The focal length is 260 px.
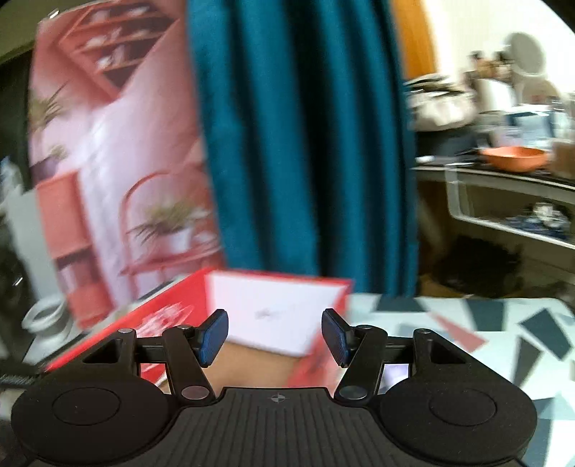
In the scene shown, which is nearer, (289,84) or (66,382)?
(66,382)

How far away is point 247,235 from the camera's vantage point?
0.630m

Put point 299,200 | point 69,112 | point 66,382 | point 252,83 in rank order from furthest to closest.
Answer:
1. point 69,112
2. point 299,200
3. point 252,83
4. point 66,382

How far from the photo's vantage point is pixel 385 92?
1.586 feet

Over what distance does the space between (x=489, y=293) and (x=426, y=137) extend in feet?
1.673

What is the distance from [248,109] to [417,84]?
456 mm

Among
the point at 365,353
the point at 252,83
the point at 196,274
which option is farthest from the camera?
the point at 252,83

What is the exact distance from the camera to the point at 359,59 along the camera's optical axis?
17.90 inches

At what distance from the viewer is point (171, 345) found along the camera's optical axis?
0.265 feet

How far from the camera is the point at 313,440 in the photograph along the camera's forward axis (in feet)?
0.135

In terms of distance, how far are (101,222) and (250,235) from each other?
68.9 cm

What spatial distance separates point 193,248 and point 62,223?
22.91 inches

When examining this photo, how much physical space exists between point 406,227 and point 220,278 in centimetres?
45.1

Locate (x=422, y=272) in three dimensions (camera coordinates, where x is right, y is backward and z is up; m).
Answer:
(0.526, -0.861, -0.074)

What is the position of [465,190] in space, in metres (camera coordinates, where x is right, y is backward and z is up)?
(0.427, -0.487, 0.136)

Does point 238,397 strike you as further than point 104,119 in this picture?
No

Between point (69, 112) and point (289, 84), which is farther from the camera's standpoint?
point (69, 112)

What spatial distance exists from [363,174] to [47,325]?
1.820 m

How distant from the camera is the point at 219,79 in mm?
473

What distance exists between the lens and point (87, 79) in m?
0.721

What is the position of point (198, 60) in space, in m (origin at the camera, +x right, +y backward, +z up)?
(-0.164, -0.455, 0.409)

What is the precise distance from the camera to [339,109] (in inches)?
17.96

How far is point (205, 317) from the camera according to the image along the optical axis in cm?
42.0
